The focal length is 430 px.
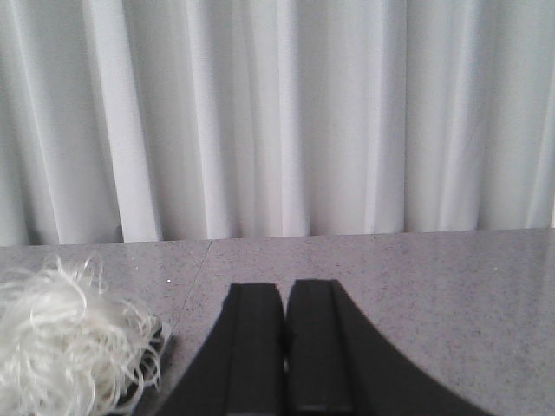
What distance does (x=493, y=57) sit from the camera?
0.664 m

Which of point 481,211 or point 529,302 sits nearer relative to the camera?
point 529,302

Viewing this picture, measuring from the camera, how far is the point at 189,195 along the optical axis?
29.48 inches

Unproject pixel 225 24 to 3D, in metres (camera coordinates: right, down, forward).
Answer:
(-0.076, -0.266, 0.660)

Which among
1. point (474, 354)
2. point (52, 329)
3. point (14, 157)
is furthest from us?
point (14, 157)

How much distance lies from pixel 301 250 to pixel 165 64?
36.8cm

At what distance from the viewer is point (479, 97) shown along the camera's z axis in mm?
670

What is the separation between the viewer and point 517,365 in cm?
41.9

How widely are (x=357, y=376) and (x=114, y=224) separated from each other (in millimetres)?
772

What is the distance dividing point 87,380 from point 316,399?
1.028 feet

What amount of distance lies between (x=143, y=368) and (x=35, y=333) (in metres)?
0.109

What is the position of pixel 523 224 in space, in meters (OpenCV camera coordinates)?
(0.426, 0.045, 0.739)

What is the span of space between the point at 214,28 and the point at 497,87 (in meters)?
0.450

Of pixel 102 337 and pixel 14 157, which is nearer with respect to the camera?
pixel 102 337

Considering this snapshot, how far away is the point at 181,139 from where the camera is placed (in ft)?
2.365

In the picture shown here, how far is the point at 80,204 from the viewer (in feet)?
2.426

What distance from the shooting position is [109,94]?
67.1 cm

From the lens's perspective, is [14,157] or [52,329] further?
[14,157]

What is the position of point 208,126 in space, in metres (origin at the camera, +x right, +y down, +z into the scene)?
(-0.106, -0.114, 0.684)

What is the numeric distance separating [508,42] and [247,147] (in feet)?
1.432

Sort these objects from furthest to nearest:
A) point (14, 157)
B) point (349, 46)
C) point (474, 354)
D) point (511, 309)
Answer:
point (14, 157), point (349, 46), point (511, 309), point (474, 354)

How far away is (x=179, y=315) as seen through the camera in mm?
525

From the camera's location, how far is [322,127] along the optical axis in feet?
2.342
